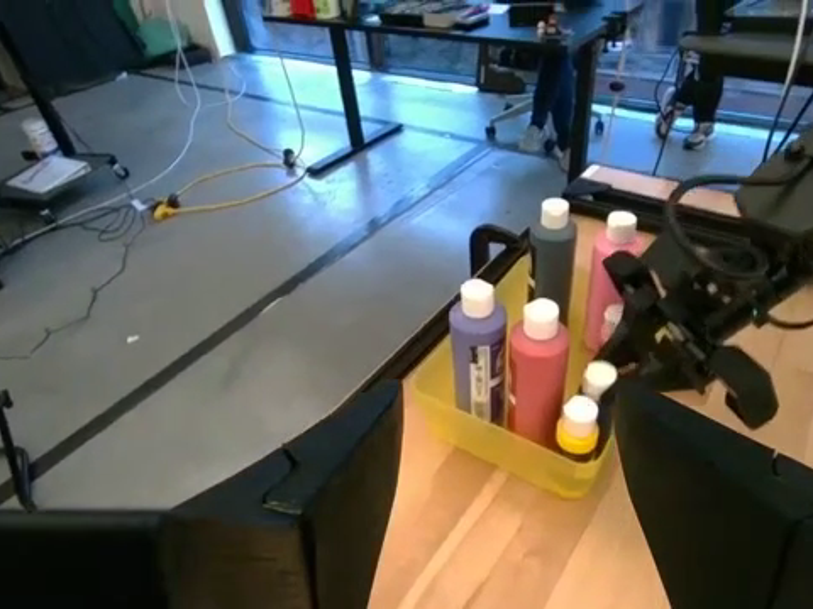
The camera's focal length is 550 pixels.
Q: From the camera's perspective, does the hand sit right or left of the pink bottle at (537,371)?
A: left
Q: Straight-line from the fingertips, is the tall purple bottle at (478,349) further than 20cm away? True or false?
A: true
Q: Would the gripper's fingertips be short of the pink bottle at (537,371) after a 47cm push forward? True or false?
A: false
